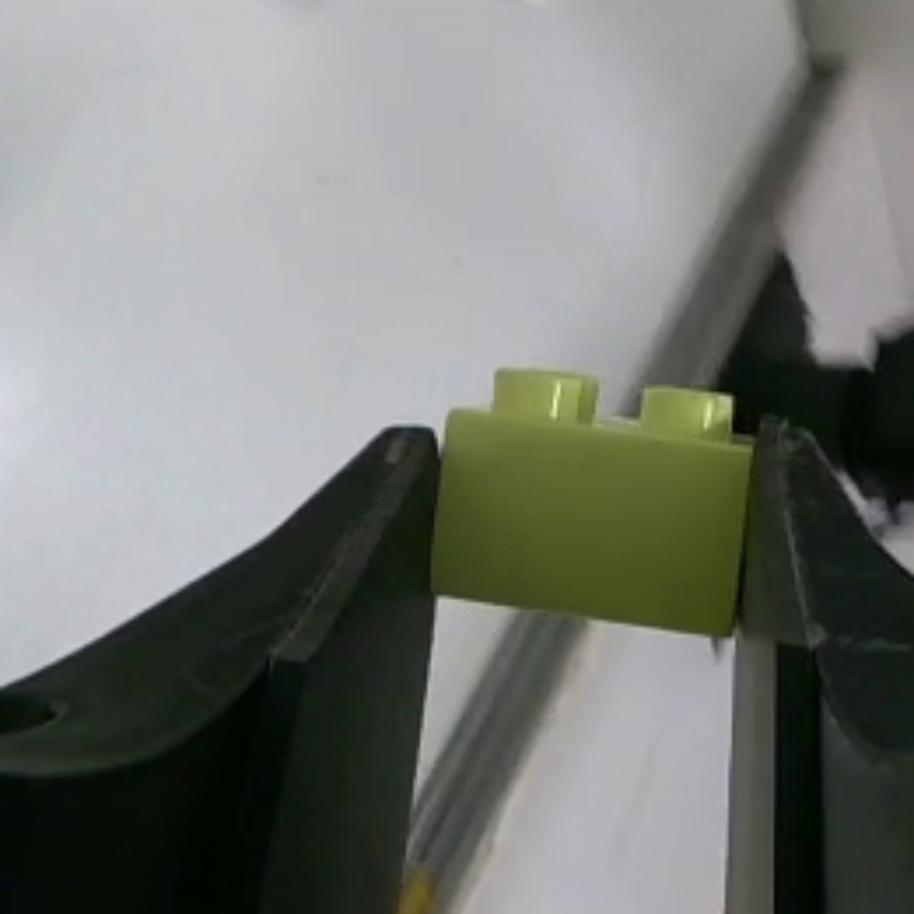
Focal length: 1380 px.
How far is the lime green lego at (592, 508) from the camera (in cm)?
14.1
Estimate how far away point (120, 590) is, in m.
0.36
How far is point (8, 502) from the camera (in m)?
0.33
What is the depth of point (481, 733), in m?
0.52
